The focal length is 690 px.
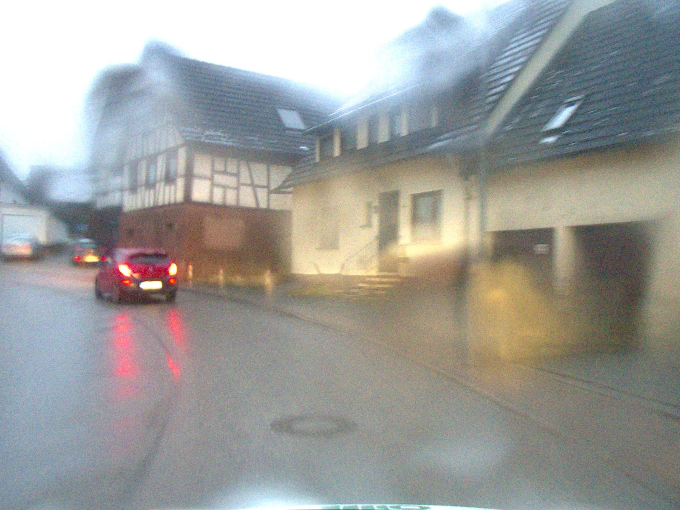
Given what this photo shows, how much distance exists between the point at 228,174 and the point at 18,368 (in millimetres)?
17442

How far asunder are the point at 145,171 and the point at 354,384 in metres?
23.1

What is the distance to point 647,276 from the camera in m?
12.4

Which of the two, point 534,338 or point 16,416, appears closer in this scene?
point 16,416

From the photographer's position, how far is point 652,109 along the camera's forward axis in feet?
40.3

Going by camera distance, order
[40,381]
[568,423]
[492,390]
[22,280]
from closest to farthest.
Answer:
[568,423]
[492,390]
[40,381]
[22,280]

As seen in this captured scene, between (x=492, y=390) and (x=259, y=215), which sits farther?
(x=259, y=215)

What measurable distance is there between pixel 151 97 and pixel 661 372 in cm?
2470

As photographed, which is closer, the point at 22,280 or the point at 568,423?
the point at 568,423

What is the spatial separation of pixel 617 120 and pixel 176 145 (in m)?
18.1

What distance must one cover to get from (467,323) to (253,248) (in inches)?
554

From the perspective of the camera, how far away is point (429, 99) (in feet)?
60.9

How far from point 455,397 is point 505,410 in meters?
0.79

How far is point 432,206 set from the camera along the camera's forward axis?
1908 cm

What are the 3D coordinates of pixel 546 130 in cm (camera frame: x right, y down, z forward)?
(441, -253, 1463)

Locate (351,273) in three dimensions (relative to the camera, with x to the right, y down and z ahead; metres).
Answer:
(0.36, 0.58, 22.22)

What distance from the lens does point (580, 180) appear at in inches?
542

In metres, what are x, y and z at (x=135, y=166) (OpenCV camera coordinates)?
(-8.99, -3.70, 30.12)

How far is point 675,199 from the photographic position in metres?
11.9

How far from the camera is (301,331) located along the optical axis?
13041 mm

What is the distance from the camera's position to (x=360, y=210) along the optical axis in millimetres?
21742

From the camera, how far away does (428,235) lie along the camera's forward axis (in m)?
18.9

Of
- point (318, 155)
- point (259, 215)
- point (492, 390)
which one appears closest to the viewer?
point (492, 390)
